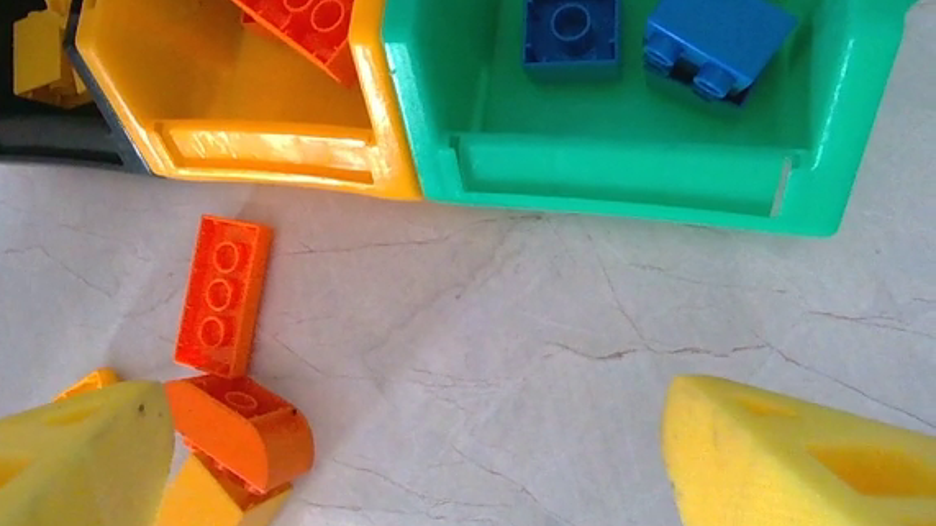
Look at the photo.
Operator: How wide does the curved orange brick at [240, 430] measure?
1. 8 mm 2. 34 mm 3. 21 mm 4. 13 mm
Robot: 2.
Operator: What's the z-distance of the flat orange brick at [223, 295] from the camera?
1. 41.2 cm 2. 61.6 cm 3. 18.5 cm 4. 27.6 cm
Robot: 4.
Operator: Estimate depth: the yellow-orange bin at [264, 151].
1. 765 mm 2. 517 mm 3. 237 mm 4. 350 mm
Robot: 3.
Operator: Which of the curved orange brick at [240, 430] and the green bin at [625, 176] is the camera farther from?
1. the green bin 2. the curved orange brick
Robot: 2.
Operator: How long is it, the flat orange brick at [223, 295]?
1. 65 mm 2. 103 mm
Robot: 1.
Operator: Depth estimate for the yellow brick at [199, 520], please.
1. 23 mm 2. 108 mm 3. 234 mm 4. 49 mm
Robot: 3.
